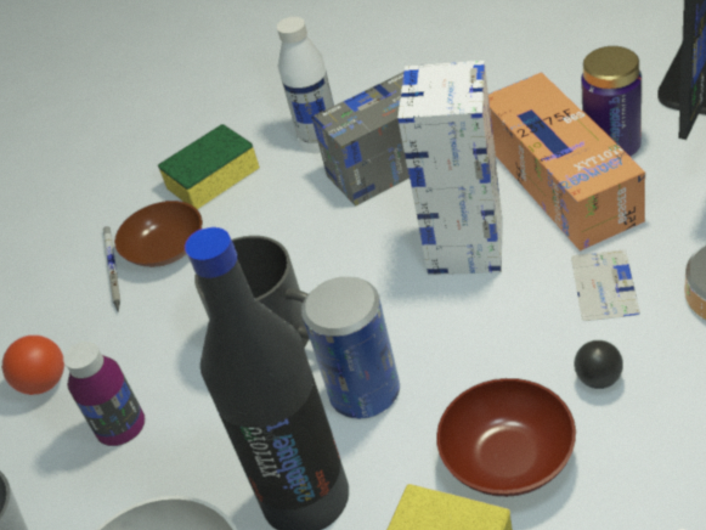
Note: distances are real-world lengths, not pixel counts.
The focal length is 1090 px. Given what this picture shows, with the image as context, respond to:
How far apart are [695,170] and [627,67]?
0.135 meters

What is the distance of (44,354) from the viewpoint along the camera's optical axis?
1031 mm

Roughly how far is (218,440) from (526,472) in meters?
0.278

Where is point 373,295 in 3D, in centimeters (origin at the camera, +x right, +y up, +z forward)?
(1.7, -2.6, 90.3)

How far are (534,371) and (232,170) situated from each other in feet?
1.419

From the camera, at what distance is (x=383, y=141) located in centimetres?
113.6

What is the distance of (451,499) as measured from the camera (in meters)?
0.850

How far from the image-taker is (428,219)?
102.3 centimetres

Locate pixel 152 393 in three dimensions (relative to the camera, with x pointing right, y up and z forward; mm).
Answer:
(-188, -120, 1037)

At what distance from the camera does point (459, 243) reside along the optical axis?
3.415 feet

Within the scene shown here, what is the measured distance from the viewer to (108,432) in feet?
3.230

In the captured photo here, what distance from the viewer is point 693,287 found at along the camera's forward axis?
96.4 cm

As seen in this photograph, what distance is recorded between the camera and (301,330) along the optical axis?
40.22 inches

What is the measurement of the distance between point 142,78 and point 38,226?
0.903ft

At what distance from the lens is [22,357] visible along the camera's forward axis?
1.024 meters

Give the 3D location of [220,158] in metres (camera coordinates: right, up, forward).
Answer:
(-0.145, 0.117, 1.209)
